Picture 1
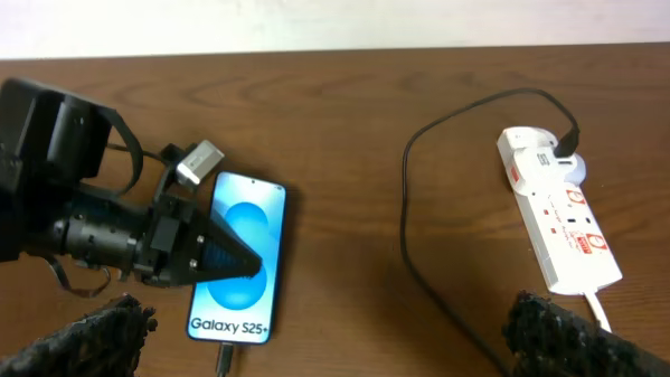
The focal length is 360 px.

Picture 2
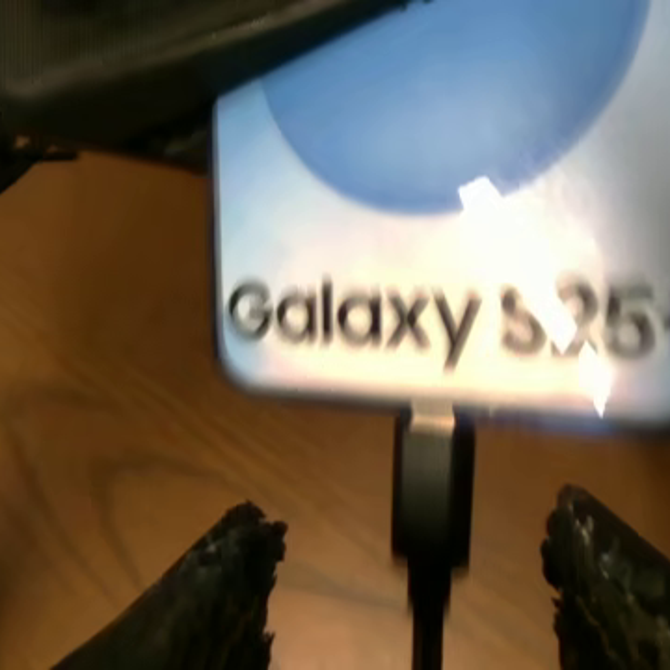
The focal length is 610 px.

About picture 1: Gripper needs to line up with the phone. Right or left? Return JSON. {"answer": "left"}
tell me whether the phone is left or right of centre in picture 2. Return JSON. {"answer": "right"}
